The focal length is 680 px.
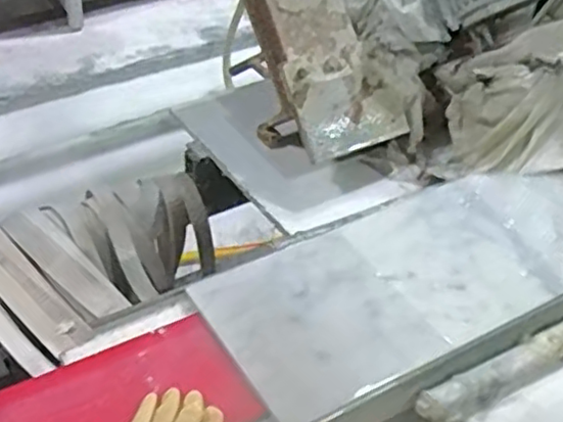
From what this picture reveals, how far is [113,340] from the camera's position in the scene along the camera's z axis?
0.70m

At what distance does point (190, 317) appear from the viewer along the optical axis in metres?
0.72

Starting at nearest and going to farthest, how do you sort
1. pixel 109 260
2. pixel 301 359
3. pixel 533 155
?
pixel 301 359, pixel 533 155, pixel 109 260

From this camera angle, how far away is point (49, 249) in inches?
43.62

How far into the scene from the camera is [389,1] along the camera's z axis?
982mm

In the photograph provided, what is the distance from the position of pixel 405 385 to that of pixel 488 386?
98 millimetres

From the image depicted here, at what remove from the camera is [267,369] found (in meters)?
0.67

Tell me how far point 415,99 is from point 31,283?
2.227 feet

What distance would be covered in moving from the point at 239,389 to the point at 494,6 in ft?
2.08

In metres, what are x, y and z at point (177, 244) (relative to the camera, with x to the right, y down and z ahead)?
(-0.217, 0.070, 1.391)

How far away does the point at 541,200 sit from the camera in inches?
35.93

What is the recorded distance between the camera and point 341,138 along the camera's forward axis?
974mm

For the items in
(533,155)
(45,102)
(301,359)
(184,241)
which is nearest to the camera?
(301,359)

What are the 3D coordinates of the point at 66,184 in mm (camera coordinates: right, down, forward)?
(-727, -91, 2220)

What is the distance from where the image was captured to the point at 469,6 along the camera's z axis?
39.03 inches

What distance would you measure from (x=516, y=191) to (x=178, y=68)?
2111 mm

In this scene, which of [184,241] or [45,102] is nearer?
[184,241]

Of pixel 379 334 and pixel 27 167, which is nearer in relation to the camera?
pixel 379 334

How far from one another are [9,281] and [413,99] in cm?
71.3

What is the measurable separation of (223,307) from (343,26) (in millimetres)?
496

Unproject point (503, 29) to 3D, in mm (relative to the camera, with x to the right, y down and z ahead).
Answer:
(313, -261, 1032)

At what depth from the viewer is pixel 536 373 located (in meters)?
0.78
